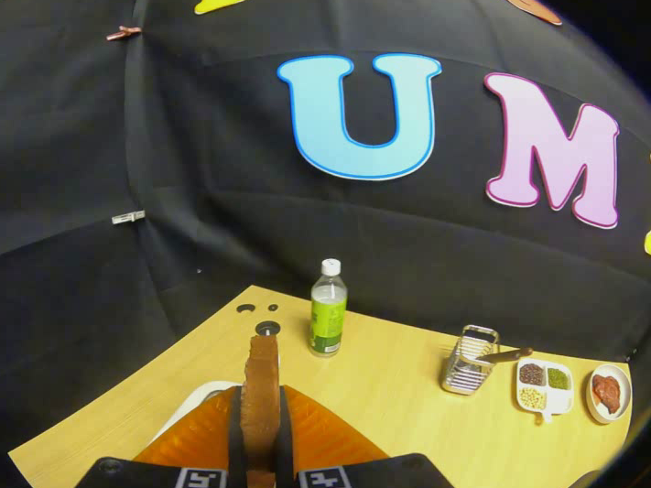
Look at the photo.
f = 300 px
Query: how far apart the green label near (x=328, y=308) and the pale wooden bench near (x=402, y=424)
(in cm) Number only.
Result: 26
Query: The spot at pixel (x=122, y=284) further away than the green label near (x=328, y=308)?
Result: Yes
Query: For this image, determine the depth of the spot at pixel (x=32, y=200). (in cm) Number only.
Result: 43
